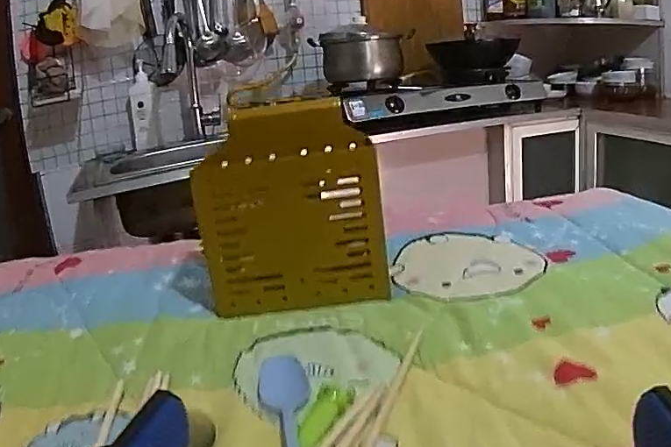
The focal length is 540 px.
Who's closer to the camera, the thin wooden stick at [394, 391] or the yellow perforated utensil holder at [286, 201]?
the thin wooden stick
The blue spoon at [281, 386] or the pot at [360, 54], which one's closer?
the blue spoon
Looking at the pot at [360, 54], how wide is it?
22.8 cm
